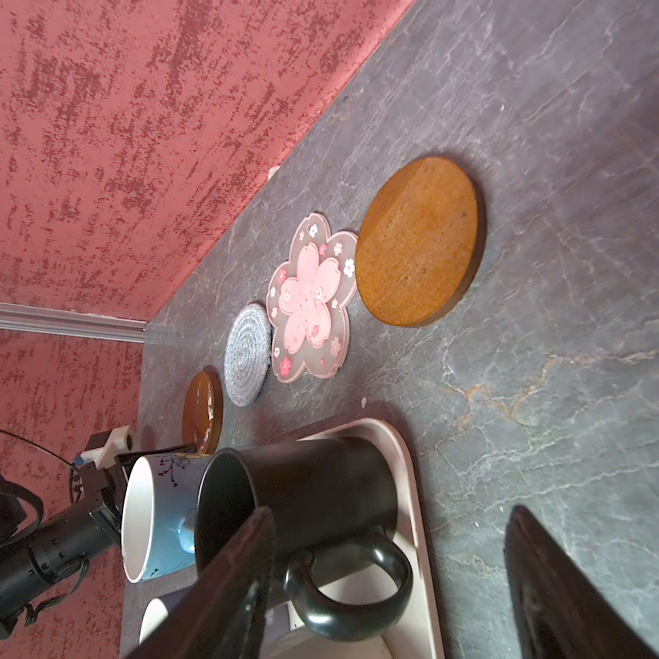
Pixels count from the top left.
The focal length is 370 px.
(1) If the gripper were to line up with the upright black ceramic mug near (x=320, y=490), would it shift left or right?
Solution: Should be left.
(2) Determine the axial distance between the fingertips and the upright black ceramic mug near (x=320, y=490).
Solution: 0.083 m.
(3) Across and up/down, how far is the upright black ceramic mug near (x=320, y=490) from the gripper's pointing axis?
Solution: The gripper should go 0.037 m to the left and 0.082 m down.
